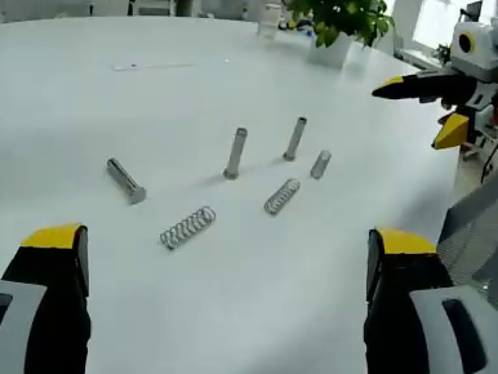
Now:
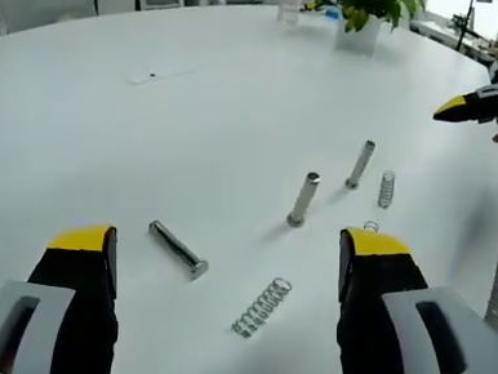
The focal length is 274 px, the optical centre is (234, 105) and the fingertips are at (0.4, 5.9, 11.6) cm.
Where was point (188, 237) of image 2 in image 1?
[135, 172]
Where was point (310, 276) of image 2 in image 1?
[236, 215]
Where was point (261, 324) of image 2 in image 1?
[184, 242]
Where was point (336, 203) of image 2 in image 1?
[271, 167]
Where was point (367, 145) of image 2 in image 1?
[300, 120]
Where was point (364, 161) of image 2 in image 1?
[298, 135]
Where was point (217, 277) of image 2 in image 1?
[153, 203]
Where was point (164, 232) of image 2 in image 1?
[117, 165]
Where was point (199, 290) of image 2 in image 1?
[137, 212]
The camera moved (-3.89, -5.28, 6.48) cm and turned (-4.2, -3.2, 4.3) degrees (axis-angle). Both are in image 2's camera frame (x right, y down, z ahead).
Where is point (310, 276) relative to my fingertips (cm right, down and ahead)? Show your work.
Same point in image 1: (236, 215)
Lens distortion: too large to triangulate
Depth by eye: about 18.1 cm
Right of the camera: about 6.1 cm
Down from the camera: about 13.7 cm
Offset = (right, down, depth) - fingertips = (6.1, 13.7, 18.1) - (0.4, 5.9, 11.6) = (5.7, 7.8, 6.5) cm
Between the fingers? no
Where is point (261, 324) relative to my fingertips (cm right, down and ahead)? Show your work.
Same point in image 1: (184, 242)
Lens distortion: too large to triangulate
Depth by eye: about 14.5 cm
Right of the camera: about 1.9 cm
Down from the camera: about 15.3 cm
Offset = (right, down, depth) - fingertips = (1.9, 15.3, 14.5) - (0.4, 5.9, 11.6) = (1.5, 9.4, 2.9) cm
Between the fingers? no
